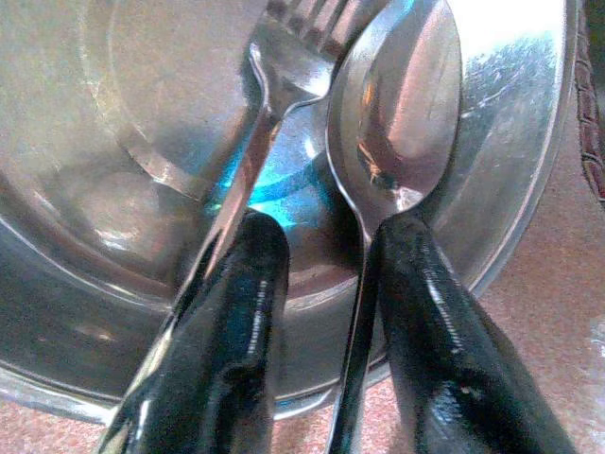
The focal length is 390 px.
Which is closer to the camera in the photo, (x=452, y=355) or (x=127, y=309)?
(x=452, y=355)

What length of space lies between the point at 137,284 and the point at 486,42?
13.1 cm

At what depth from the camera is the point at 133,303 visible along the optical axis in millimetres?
98

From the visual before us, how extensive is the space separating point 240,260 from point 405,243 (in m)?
0.04

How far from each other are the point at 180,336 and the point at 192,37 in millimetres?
85

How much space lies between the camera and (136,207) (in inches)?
4.18

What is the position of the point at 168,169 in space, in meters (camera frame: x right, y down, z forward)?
(-0.040, -0.016, 0.110)

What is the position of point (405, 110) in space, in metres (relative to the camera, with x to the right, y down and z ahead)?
(0.032, -0.038, 0.123)

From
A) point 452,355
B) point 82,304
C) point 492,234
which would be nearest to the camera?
point 452,355

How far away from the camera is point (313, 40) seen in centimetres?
10.8

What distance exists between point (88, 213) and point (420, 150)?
10.1cm

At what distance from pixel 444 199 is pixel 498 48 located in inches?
2.06

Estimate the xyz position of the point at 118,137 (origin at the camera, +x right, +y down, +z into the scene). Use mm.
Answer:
(-53, -25, 107)

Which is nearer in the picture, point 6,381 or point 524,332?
point 6,381

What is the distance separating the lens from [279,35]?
108 millimetres

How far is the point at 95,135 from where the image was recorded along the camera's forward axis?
4.12 inches

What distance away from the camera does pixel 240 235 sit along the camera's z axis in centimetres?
8.3

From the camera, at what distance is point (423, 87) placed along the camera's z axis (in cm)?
12.4

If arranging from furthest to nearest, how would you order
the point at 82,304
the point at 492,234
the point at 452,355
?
the point at 492,234 > the point at 82,304 > the point at 452,355

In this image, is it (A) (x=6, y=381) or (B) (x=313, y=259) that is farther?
(B) (x=313, y=259)

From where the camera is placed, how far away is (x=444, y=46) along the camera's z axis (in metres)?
0.12

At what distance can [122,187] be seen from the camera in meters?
0.11

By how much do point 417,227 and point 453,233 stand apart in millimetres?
38
